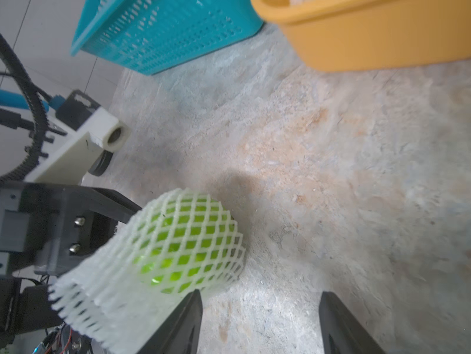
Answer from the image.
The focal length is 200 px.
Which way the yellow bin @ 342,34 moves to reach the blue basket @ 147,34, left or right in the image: left.
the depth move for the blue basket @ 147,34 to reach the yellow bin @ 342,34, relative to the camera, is closer
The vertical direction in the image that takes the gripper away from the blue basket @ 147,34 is down.
